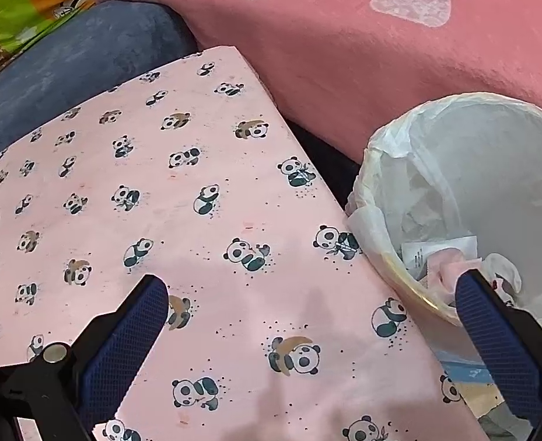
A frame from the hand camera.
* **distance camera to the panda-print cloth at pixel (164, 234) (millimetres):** 311
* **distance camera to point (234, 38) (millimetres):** 565
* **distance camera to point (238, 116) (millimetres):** 379
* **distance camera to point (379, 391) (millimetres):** 205
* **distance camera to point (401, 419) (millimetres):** 191
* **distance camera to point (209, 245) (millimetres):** 295
